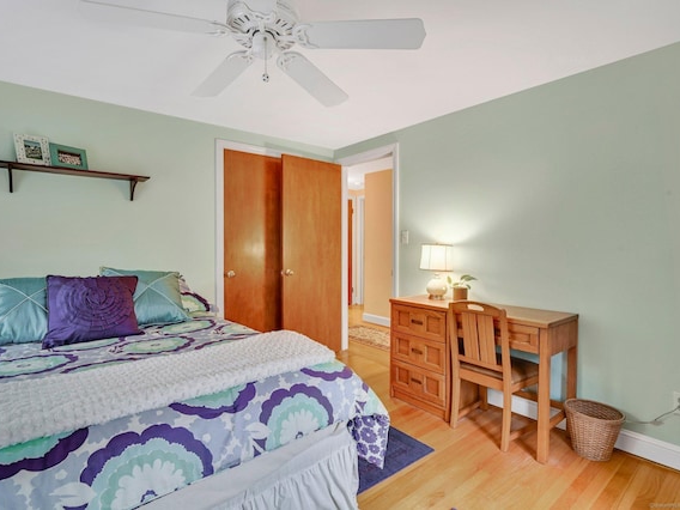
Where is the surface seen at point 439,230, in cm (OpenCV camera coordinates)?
(86, -21, 315)

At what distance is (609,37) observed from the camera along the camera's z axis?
1.95 metres

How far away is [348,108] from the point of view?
2.89 metres

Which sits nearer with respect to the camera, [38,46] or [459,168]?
[38,46]

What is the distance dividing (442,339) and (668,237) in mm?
1388

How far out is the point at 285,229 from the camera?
3497 mm

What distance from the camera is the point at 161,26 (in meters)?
1.40

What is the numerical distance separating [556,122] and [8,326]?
337 centimetres

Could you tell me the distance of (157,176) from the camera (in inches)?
116

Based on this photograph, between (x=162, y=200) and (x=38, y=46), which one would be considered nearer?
(x=38, y=46)

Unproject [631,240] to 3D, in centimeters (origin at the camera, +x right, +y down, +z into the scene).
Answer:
(171, -9, 217)

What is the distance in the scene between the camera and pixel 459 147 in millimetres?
2985

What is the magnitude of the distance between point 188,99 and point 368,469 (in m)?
2.78

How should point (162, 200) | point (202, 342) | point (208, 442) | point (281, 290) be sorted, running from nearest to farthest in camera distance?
1. point (208, 442)
2. point (202, 342)
3. point (162, 200)
4. point (281, 290)

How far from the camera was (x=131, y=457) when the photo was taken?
0.99 metres

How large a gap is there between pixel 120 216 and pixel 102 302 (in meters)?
1.19

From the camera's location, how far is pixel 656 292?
82.3 inches

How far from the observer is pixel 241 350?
1.51m

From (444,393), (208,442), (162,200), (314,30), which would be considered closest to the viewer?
(208,442)

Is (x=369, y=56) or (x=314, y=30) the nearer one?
(x=314, y=30)

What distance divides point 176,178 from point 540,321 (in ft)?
9.55

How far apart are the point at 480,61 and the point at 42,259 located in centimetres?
316

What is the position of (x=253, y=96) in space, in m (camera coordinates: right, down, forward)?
(-0.65, -1.18, 2.65)
